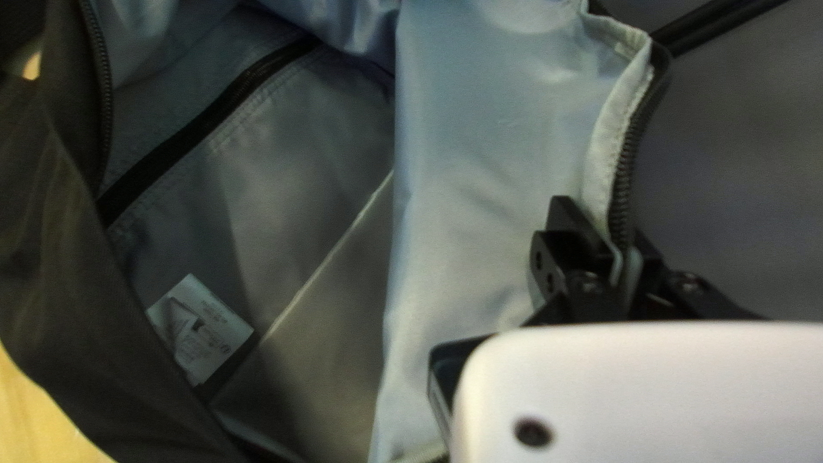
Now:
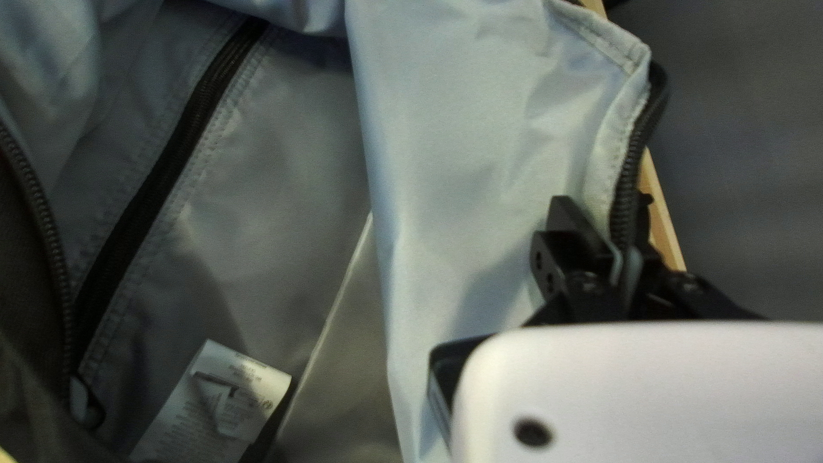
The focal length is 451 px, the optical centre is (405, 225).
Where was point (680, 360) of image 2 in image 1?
on the gripper
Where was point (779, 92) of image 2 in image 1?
[751, 187]
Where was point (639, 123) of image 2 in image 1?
moved
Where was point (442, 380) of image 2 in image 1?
on the gripper
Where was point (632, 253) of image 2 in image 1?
on the gripper
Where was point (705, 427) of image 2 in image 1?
on the gripper
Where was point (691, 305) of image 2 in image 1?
on the gripper
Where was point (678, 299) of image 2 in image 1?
on the gripper
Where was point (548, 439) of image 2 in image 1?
on the gripper
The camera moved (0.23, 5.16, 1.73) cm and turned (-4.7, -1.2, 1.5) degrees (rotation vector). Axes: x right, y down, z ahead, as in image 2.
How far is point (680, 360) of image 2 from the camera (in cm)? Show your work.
Match in image 1: it moves with the camera, so can't triangulate
Depth by eye ~ 7.3 cm
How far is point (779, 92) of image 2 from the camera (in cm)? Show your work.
Match in image 1: (751, 187)
Lens distortion: small
With the camera's turn undone = (751, 187) rotated by (4.7, 1.2, -1.5) degrees = (769, 139)
Shift in y = 139 - 92 = 47 px
Pixels from centre = 139 - 225 = -86 px
Depth = (focal length * move down - pixels from centre * move ahead) / shift = (451 * 5.16 - (-86) * 1.73) / 47 = (2327.16 - (-148.78)) / 47 = 2475.94 / 47 = 52.7 cm
